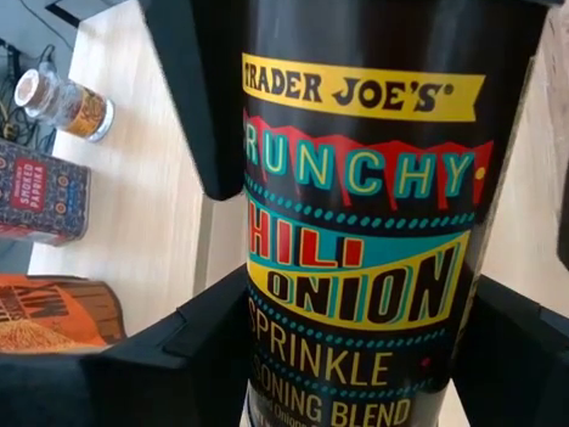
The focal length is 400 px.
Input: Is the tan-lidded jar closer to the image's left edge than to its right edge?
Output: yes
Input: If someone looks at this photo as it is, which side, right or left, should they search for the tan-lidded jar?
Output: left
